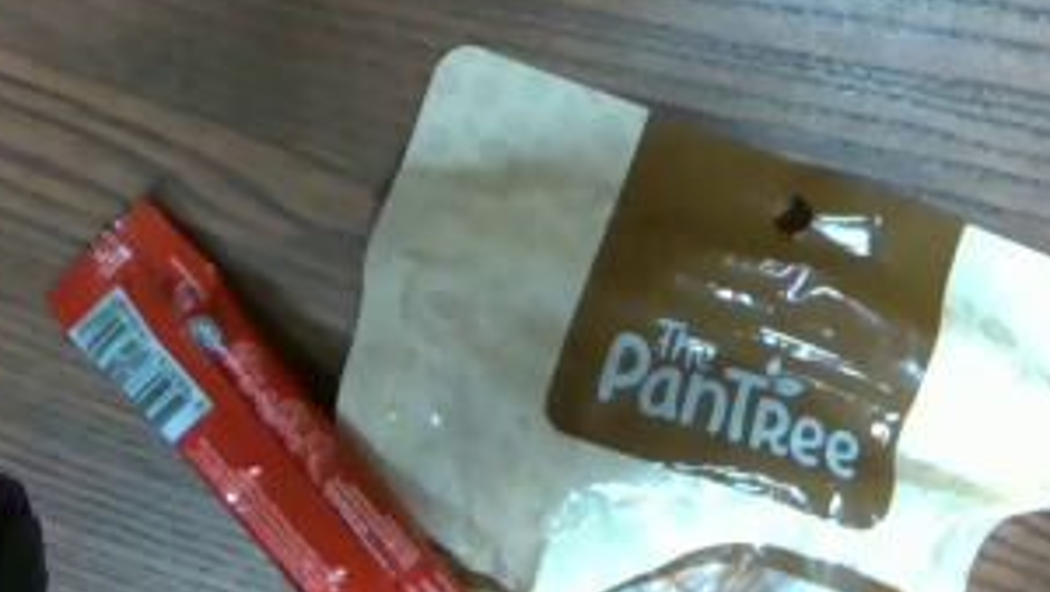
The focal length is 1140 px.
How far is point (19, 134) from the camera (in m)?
0.234
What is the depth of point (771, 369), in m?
0.221
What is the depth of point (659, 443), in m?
0.218
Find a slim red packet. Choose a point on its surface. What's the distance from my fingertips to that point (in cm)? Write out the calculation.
Where the fingertips would meet: pixel (611, 542), depth ≈ 9.5 cm
Slim red packet: pixel (148, 313), depth ≈ 23.2 cm
Forward = object depth − fingertip depth = 23.2 − 9.5 = 13.7 cm
Right of the fingertips ≈ -9.6 cm
Down from the fingertips ≈ 0.2 cm
Total distance = √(forward² + right² + down²) = √(13.7² + (-9.6)² + 0.2²) = 16.7 cm
